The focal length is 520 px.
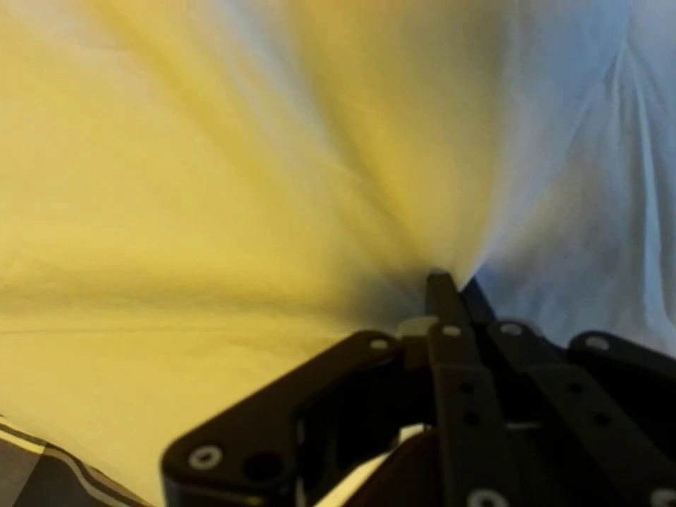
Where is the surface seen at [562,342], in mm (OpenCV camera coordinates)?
(80, 32, 182)

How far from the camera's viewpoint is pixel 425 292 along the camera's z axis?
0.533ft

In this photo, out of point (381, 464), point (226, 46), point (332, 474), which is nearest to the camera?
point (381, 464)

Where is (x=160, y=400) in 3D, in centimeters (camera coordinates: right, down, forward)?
(-6.8, 5.6, 19.9)

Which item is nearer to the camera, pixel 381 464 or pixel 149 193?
pixel 381 464

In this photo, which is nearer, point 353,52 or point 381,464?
point 381,464

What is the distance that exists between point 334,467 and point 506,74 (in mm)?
127

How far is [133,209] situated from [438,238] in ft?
0.35

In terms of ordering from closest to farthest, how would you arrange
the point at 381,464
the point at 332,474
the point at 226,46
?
1. the point at 381,464
2. the point at 332,474
3. the point at 226,46

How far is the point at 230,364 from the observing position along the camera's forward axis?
19.3 centimetres

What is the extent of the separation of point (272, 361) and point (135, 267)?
0.06 meters

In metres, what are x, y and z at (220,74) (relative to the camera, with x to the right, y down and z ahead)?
(-0.037, -0.057, 0.165)

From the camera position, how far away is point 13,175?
7.24 inches

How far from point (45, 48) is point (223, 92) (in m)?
0.06

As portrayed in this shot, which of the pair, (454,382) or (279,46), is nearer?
(454,382)

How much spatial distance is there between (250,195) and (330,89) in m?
0.04

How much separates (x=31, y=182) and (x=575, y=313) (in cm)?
19.6

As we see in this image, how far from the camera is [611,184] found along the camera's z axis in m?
0.17

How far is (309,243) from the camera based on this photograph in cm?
17.6

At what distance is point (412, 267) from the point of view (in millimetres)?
174

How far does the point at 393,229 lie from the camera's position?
17.2 cm

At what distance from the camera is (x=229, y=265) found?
183mm

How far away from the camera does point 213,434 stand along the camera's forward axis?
3.60 inches
